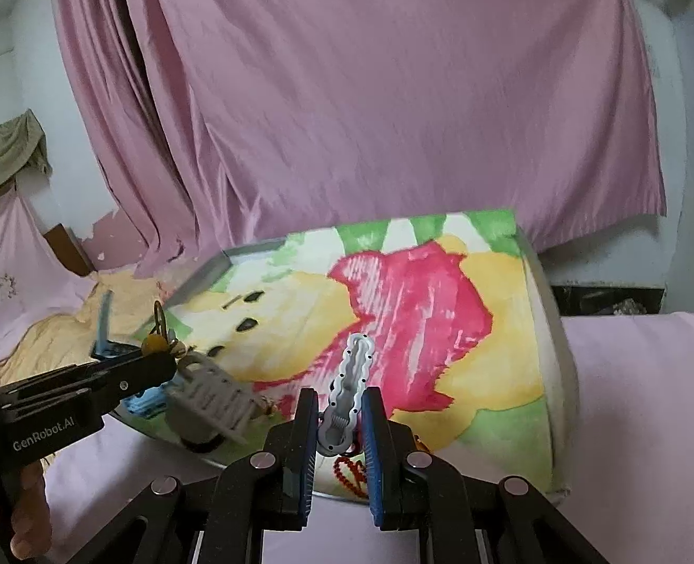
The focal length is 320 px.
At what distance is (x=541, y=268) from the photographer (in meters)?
0.21

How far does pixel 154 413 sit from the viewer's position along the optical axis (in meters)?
0.20

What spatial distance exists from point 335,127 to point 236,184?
1.085ft

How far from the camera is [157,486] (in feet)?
0.19

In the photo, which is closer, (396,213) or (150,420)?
(150,420)

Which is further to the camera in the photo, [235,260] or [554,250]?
[554,250]

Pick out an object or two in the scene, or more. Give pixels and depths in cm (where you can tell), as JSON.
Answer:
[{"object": "white wavy hair clip", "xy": [347, 398], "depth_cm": 12.6}, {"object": "pink cloth", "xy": [648, 408]}]

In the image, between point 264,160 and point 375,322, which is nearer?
point 375,322

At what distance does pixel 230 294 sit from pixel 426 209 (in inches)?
27.05

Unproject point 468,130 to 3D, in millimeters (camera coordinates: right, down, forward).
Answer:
(326, -414, 760)

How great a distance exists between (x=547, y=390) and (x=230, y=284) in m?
0.34

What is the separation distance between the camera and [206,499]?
0.196 ft

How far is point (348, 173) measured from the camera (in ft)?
2.89

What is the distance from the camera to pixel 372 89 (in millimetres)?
767

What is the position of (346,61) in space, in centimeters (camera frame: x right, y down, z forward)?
(0.5, -61.0, 74.0)

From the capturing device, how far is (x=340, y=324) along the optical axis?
26.0cm

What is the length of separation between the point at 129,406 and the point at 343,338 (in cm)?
18.3

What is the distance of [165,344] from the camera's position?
0.564ft
